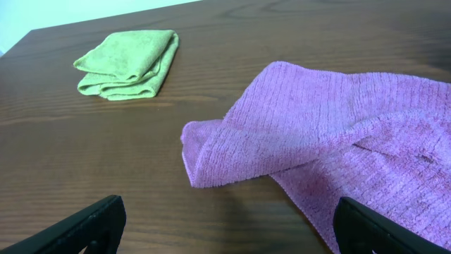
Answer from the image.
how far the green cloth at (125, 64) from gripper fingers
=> Around 33.3 cm
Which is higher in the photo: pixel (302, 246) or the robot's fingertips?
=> The robot's fingertips
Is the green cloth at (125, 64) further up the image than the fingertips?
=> Yes
